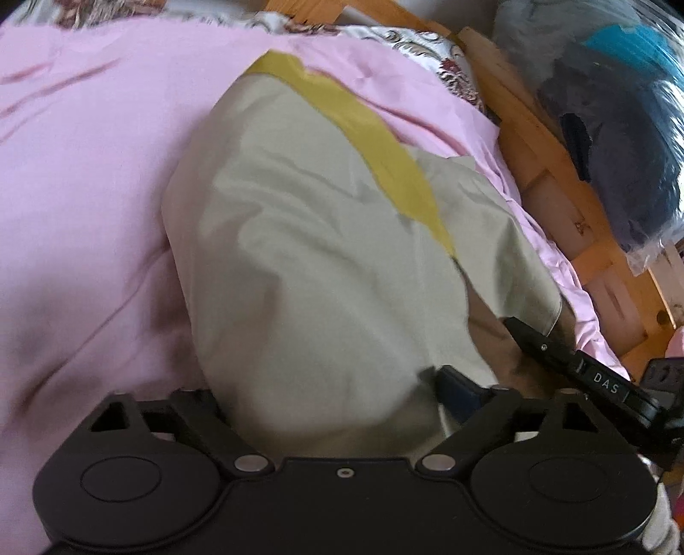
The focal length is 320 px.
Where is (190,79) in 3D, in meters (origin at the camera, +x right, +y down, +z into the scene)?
(-0.119, -0.165, 0.183)

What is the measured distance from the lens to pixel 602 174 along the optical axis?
1.016 feet

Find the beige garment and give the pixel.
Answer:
(324, 264)

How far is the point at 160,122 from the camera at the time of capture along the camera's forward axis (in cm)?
15.8

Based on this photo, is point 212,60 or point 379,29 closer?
point 212,60

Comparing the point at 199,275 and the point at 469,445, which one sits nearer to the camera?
the point at 469,445

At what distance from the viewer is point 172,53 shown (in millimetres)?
195

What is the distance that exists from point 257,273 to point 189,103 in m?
0.164

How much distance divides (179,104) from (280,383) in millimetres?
198

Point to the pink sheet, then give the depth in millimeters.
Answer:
(85, 179), 120 millimeters

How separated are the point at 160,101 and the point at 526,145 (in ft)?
1.739

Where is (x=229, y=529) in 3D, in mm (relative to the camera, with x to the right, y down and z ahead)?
(-20, 39, 40)

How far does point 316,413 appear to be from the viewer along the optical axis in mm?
102

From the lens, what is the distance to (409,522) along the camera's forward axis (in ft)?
0.143

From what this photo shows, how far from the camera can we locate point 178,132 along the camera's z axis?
0.168m

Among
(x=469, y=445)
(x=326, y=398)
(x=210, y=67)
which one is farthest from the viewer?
(x=210, y=67)

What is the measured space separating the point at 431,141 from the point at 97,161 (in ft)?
1.070

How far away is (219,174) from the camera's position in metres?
0.122

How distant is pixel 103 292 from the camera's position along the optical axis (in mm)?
115
